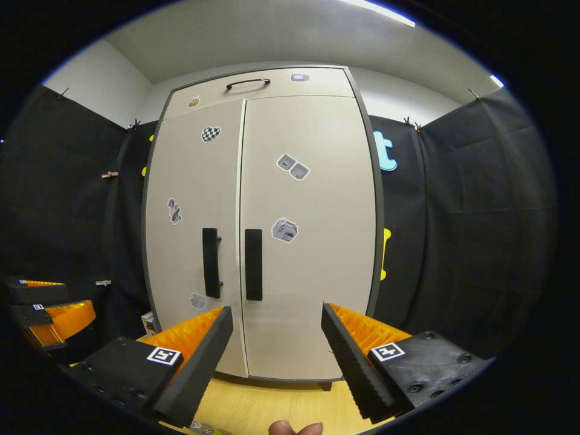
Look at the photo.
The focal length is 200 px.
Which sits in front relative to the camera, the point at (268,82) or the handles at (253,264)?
The handles at (253,264)

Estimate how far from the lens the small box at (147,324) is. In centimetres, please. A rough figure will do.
36 cm

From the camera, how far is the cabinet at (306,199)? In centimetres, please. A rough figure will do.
33 cm

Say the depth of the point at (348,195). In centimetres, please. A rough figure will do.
33 cm

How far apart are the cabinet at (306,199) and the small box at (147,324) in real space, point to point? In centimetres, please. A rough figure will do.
57 cm

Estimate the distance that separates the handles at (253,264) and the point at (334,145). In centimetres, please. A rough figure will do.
28 cm

